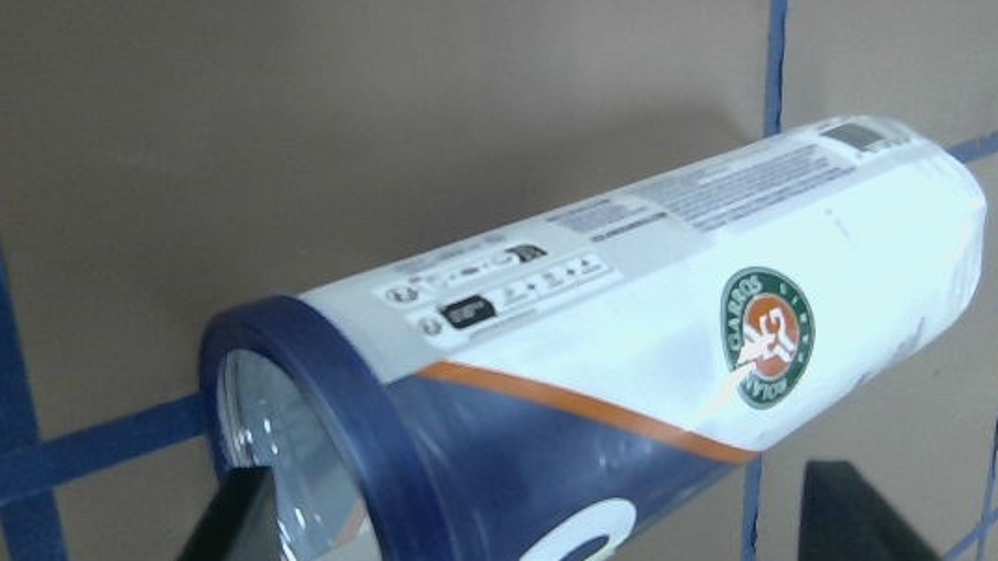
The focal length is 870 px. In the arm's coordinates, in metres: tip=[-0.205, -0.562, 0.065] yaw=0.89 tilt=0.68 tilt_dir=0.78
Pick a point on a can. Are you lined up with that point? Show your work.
Can: pixel (473, 412)
Spot straight below the gripper: (537, 480)
Error right in the picture ≈ -0.017 m
Error up in the picture ≈ 0.020 m
Picture right, in the arm's axes = (cos(yaw), sin(yaw)) = (cos(0.89), sin(0.89)) = (0.629, 0.777)
Picture up, in the arm's axes = (-sin(yaw), cos(yaw)) = (-0.777, 0.629)
Move = error right · picture right + error up · picture up = -0.017 · (0.629, 0.777) + 0.020 · (-0.777, 0.629) = (-0.026, -0.001) m
Target = tip + move = (-0.205, -0.562) + (-0.026, -0.001) = (-0.231, -0.563) m
Distance to move = √((-0.026)² + (-0.001)²) = 0.026 m
Lined up (within 0.02 m)? 0.026 ≥ 0.02, so no
